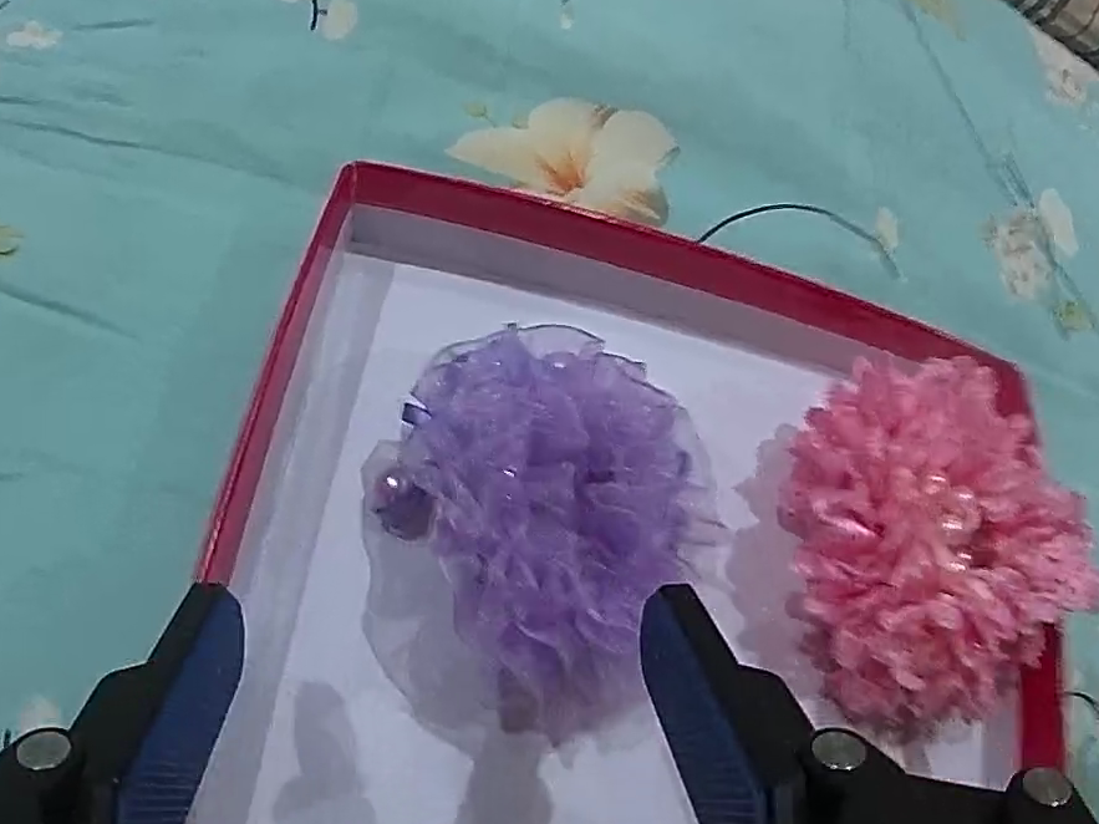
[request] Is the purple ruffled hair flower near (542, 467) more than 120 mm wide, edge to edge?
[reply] no
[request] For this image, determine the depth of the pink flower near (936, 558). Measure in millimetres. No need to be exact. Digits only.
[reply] 145
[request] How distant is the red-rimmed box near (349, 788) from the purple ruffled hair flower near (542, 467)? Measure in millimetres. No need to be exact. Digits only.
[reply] 75
